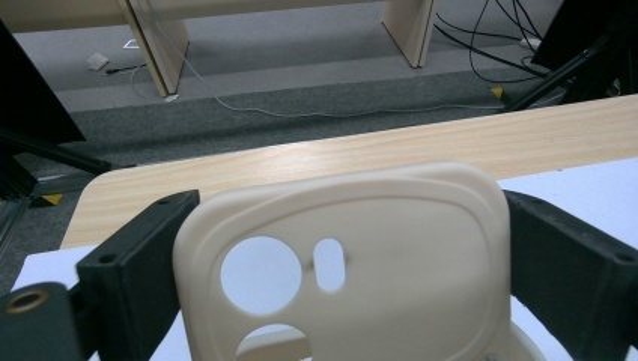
What's nearer the camera in this picture, the spot at column 155, row 113 or the spot at column 602, row 112? Answer: the spot at column 602, row 112
What's nearer the camera in this picture, the spot at column 387, row 188 or the spot at column 431, row 68? Answer: the spot at column 387, row 188
Estimate how far from the lens the spot at column 530, row 69 is. Roughly is fine. Answer: 1.5 m
What is the depth value of the spot at column 72, row 81? Roughly is fine. Answer: 1.6 m
